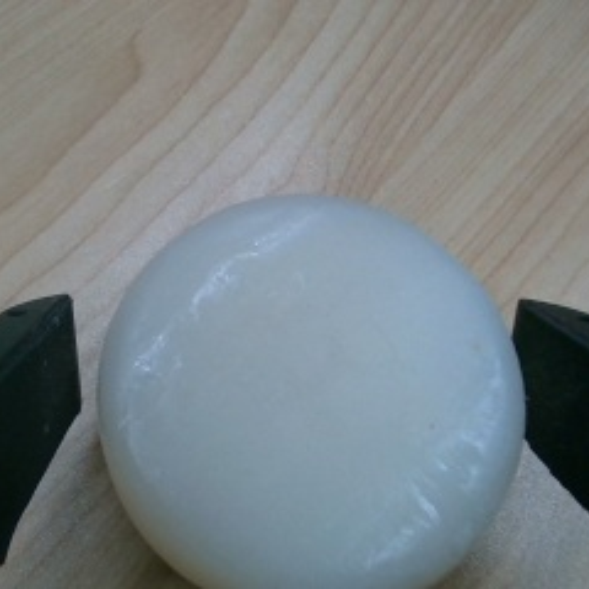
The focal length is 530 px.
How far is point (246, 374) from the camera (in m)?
0.08
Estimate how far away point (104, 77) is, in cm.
14.8
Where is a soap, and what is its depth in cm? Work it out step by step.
Position in the image: (312, 386)
Endpoints: (99, 392), (521, 392)
Apparent span = 521 − 99 = 422 px
Actual span ≈ 6.2 cm
Distance = focal length × actual span / apparent span = 530 × 6.2 / 422 = 7.8 cm
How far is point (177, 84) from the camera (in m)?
0.15
